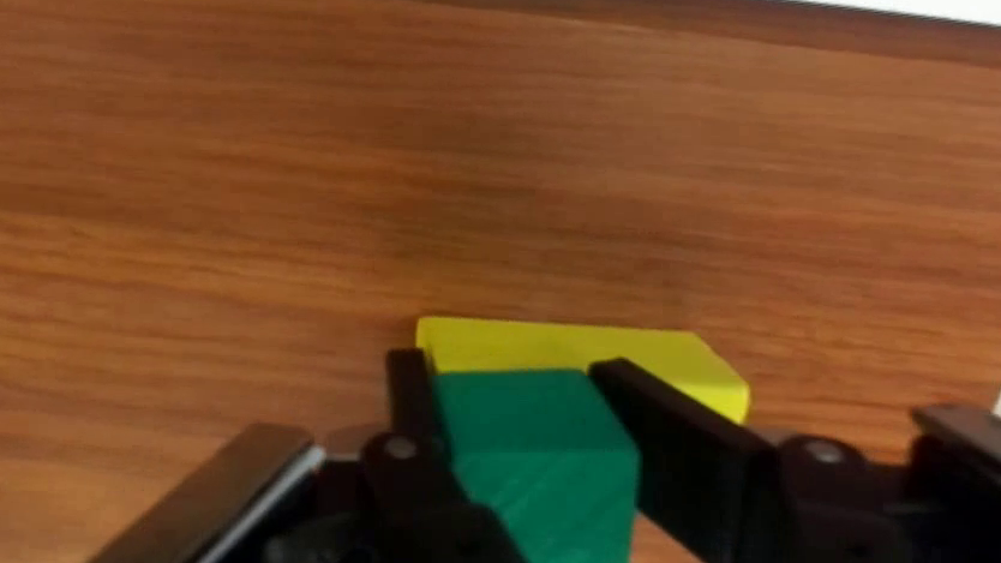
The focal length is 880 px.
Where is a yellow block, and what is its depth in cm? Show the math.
Pixel: (473, 346)
Edge pixels: (416, 328), (744, 382)
Apparent span = √((744 - 416)² + (382 - 328)²) = 332 px
Real span ≈ 6.6 cm
Depth = focal length · real span / apparent span = 880 · 6.6 / 332 = 17.5 cm
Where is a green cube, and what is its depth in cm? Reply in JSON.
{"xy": [547, 460], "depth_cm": 13.9}
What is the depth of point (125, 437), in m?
0.20
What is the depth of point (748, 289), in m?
0.19
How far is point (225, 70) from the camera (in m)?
0.17
